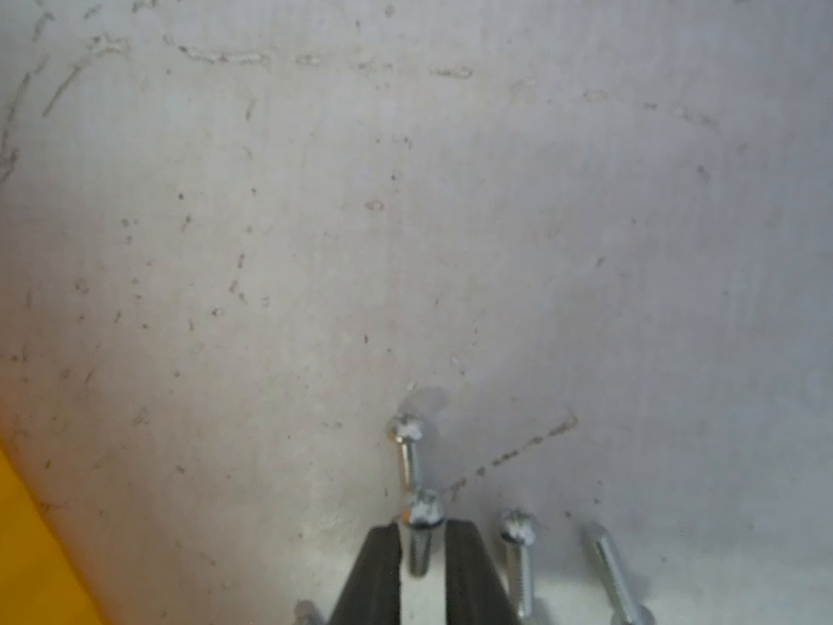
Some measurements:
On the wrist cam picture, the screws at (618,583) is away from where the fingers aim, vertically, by 0.015 meters down.
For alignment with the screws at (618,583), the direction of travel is right.
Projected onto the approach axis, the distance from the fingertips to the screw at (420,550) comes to 0.007 meters.
